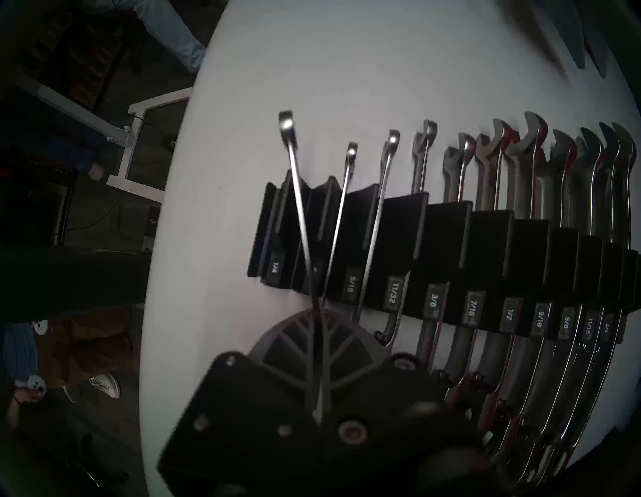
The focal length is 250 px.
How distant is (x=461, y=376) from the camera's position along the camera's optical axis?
0.108 metres

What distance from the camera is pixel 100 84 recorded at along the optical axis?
126.4 cm

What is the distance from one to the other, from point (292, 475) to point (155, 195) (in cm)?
139.4

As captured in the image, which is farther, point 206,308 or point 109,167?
point 109,167

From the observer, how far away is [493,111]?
0.131 metres

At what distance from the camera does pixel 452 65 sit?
136 millimetres

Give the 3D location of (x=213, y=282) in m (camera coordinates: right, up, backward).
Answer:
(-0.062, -0.021, -0.144)

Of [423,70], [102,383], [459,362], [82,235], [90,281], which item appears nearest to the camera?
[459,362]

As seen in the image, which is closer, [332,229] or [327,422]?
[327,422]

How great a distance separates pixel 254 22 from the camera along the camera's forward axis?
157 millimetres

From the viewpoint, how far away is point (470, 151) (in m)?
0.114

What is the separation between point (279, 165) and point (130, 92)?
1.828 metres

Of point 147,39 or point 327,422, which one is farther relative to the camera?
point 147,39

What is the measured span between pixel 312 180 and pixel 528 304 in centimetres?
12.9

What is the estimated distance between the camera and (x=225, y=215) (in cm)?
14.6

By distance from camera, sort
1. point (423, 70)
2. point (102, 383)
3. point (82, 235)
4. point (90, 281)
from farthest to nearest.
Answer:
1. point (82, 235)
2. point (102, 383)
3. point (90, 281)
4. point (423, 70)

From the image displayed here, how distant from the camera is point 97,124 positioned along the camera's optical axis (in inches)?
37.91

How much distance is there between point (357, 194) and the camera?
0.117 metres

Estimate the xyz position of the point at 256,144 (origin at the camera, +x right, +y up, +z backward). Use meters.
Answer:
(-0.037, 0.063, -0.147)

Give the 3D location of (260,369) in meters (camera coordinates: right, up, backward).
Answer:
(-0.017, -0.037, -0.070)

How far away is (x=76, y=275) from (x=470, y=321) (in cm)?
44.4

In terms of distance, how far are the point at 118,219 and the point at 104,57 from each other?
1.197 metres

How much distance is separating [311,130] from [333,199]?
56 mm
